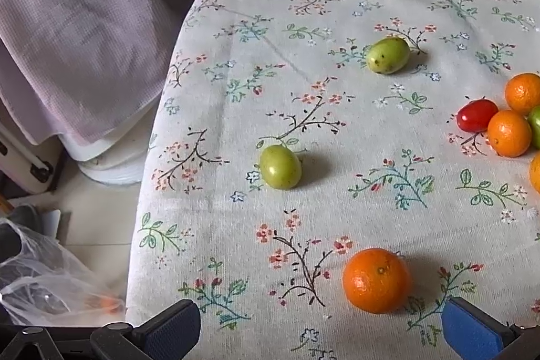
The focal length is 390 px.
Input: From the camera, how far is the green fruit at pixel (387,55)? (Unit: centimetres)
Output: 26.6 centimetres
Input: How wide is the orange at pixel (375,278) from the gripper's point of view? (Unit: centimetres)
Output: 3.2 centimetres
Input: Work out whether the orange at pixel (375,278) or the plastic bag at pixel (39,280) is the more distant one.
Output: the plastic bag
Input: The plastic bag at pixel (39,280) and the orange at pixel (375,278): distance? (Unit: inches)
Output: 16.8 inches
